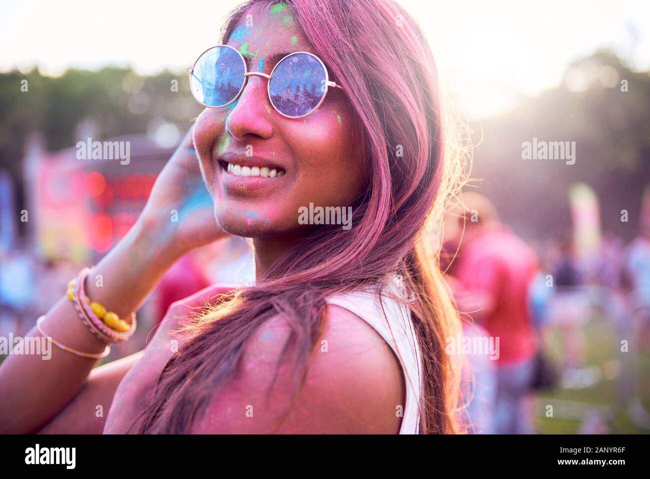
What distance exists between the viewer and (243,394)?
3.15ft

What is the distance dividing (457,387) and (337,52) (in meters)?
1.16

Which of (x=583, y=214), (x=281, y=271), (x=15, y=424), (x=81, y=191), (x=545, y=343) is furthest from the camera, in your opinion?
(x=81, y=191)

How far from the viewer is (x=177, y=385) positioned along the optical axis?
1.05 m

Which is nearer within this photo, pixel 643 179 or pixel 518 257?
pixel 643 179

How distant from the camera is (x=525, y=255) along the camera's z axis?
4648 millimetres

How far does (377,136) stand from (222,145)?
1.43 ft

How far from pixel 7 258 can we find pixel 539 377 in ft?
32.6

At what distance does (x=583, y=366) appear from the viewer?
27.8ft

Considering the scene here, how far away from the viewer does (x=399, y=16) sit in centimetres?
141

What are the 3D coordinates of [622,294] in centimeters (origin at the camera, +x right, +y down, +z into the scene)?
(461, 85, 771)

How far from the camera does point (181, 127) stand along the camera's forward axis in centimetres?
3281

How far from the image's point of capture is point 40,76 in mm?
26984

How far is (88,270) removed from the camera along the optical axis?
5.93 ft

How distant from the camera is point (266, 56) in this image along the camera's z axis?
134cm

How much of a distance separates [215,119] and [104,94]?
37481 mm

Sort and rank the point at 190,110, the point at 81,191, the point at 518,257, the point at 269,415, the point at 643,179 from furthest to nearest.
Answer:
1. the point at 190,110
2. the point at 81,191
3. the point at 518,257
4. the point at 643,179
5. the point at 269,415

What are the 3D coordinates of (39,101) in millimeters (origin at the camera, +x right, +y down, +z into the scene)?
(-18882, -9119, 32812)

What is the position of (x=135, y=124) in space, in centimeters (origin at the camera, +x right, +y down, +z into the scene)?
(-1301, -790, 3412)

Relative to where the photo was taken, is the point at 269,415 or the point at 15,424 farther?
the point at 15,424

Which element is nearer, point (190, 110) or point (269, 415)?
point (269, 415)

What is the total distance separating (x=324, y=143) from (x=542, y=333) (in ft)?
16.7

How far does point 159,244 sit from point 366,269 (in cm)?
92
